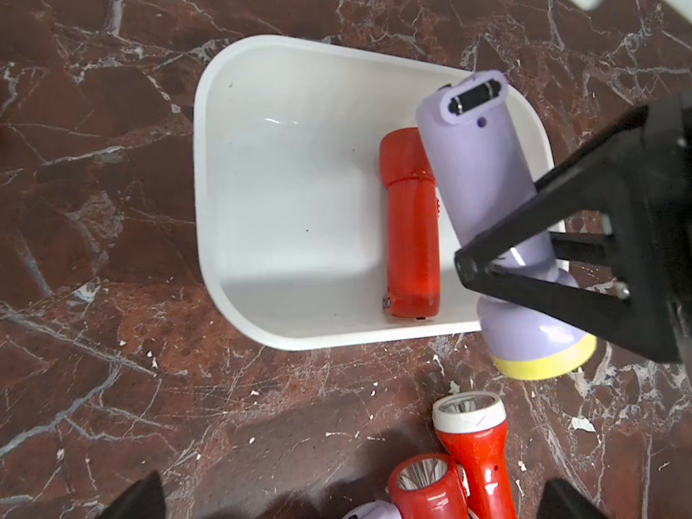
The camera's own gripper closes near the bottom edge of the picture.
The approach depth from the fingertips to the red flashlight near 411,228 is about 201 mm.
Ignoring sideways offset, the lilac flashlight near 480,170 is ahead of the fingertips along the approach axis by 101 mm.
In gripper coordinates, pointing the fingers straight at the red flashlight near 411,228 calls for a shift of 42 mm right and 21 mm down.
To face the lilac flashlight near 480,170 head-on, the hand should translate 51 mm right and 44 mm up.
